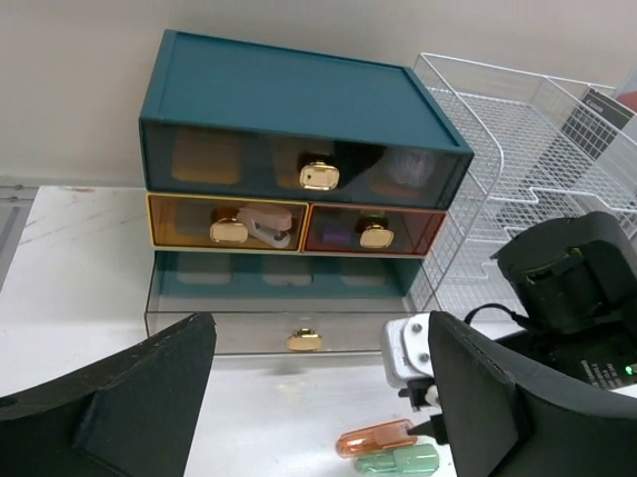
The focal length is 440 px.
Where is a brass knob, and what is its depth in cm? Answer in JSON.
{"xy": [318, 177], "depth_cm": 42.2}
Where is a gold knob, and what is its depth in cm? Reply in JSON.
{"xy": [304, 339], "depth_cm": 46.4}
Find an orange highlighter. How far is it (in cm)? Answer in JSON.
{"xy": [385, 436], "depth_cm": 44.3}
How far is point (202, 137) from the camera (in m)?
0.385
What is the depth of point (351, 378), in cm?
49.9
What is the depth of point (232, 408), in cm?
44.4
